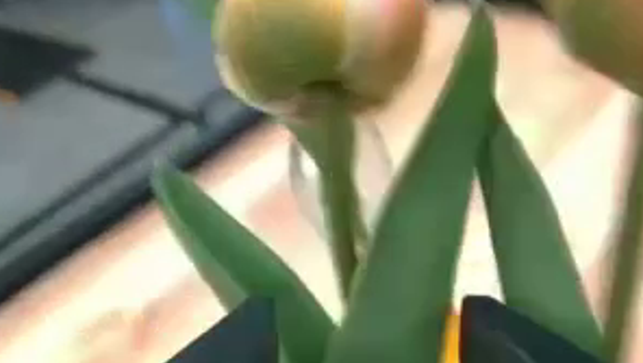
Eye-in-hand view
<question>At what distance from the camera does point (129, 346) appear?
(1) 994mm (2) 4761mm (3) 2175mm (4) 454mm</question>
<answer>(4) 454mm</answer>
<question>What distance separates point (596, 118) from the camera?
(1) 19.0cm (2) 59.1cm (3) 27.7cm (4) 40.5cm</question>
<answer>(2) 59.1cm</answer>
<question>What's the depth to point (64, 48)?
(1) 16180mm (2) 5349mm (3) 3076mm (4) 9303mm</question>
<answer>(3) 3076mm</answer>
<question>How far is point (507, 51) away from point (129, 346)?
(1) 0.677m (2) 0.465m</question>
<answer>(2) 0.465m</answer>
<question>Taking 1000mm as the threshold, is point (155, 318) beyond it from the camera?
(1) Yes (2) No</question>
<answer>(2) No</answer>
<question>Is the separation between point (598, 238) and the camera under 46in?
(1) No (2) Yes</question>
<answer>(2) Yes</answer>
